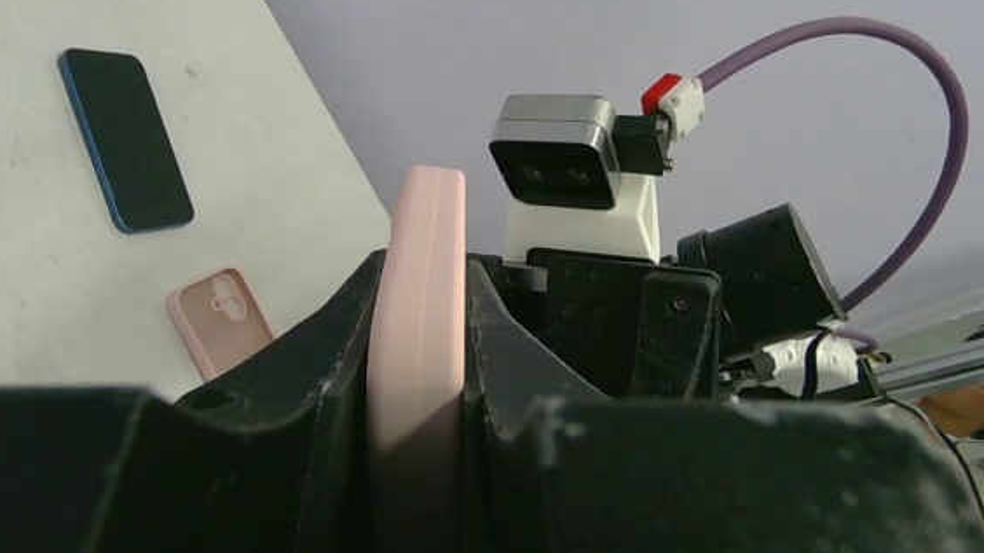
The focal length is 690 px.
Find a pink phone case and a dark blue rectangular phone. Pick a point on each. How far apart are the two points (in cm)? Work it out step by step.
Pink phone case: pixel (215, 311), depth ≈ 52.7 cm
Dark blue rectangular phone: pixel (110, 93), depth ≈ 51.8 cm
Offset across the image ≈ 18.4 cm
Depth offset = 52.7 - 51.8 = 0.9 cm
Distance = √(offset across the image² + depth offset²) = √(18.4² + 0.9²) = 18.4 cm
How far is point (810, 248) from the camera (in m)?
0.287
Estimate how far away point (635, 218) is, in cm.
24.7
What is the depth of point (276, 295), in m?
0.598
